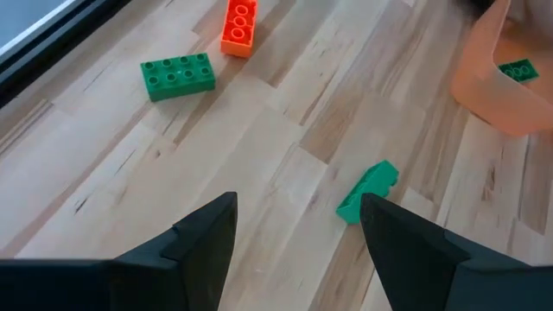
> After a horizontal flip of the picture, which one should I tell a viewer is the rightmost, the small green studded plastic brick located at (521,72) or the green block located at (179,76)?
The green block
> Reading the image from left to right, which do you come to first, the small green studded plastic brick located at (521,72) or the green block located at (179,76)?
The green block
